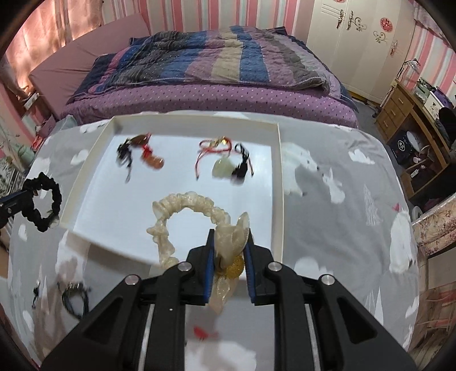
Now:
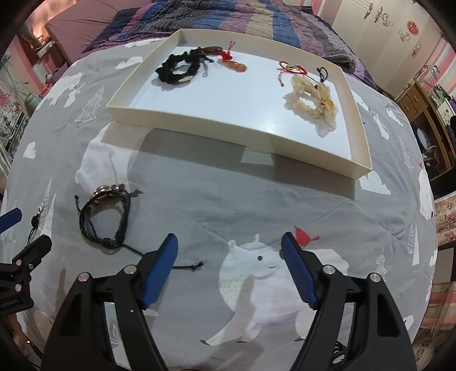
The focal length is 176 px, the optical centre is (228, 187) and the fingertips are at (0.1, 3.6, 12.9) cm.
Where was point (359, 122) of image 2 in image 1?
[281, 212]
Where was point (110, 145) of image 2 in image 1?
[71, 248]
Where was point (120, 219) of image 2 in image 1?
[83, 305]
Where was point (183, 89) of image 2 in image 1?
[111, 199]
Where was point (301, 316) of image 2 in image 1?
out of view
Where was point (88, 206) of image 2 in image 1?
[65, 293]
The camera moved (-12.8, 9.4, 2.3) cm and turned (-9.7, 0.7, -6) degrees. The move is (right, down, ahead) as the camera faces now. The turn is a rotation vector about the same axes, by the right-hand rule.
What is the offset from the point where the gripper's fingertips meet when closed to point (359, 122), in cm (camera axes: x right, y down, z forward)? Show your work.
Match in image 1: (281, 212)
Lens distortion: too large to triangulate
Depth by eye ≈ 18.8 cm
Right of the camera ≈ 18.8 cm
Down from the camera ≈ -9.4 cm
Offset = (right, down, depth) - fingertips = (18.8, -9.4, 18.8) - (0.1, 3.6, 12.9) = (18.7, -13.0, 5.9) cm
Between the fingers? no
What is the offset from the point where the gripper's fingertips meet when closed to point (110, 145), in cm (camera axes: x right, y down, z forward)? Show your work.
Match in image 1: (71, 248)
Lens distortion: too large to triangulate
Depth by eye ≈ 17.6 cm
Right of the camera ≈ -14.5 cm
Down from the camera ≈ -5.2 cm
Offset = (right, down, depth) - fingertips = (-14.5, -5.2, 17.6) - (0.1, 3.6, 12.9) = (-14.6, -8.8, 4.7) cm
Between the fingers? no
